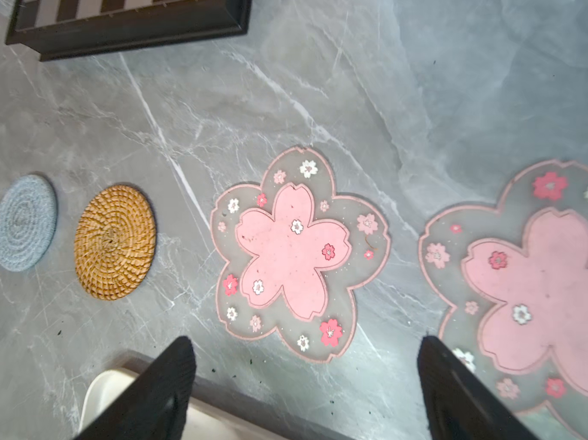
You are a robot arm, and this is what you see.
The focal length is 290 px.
1. Distance the end effector must still advance to draw even with the blue coaster at (27, 211)?
Around 234 millimetres.
2. How far does the brown coaster at (116, 227) lie from the point of view of this shot?
Around 294 millimetres.
3. What direction, left or right, puts the gripper in line with the blue coaster at (27, 211)?
Left.
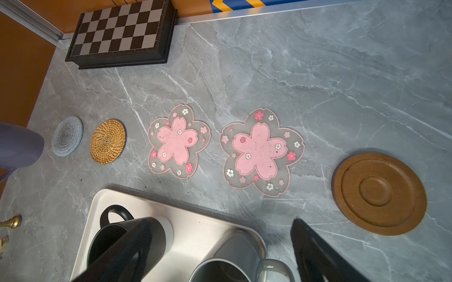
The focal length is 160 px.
4. Distance the end effector must still advance to draw even with the brown coaster at (377, 188)?
Around 115 millimetres.
5. What direction, left or right, puts the gripper in line with the brown coaster at (377, 188)?
Right.
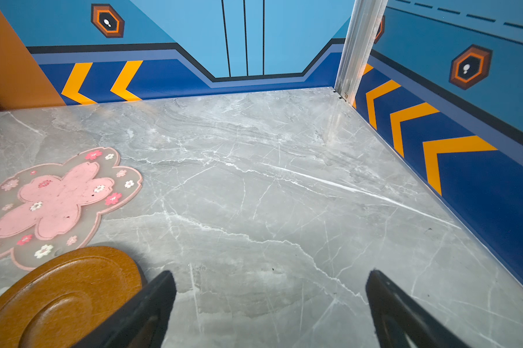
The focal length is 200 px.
6. Distance the end effector must still advance to draw even with the pink coaster at (57, 198)?
Around 120 millimetres.
7. What direction, left or right, puts the gripper in line with the pink coaster at (57, 198)?
Left.
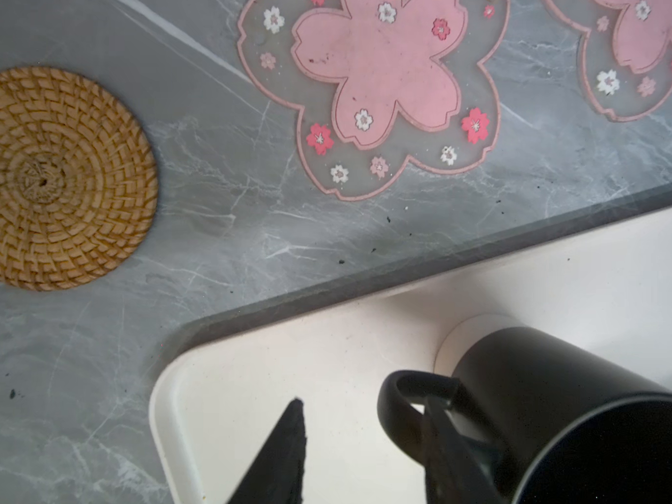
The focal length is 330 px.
8. Distance the end effector must still advance to draw even with the tray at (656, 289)?
Around 111 millimetres.
9. What direction, left or right, puts the gripper in line with the tray?
Right.
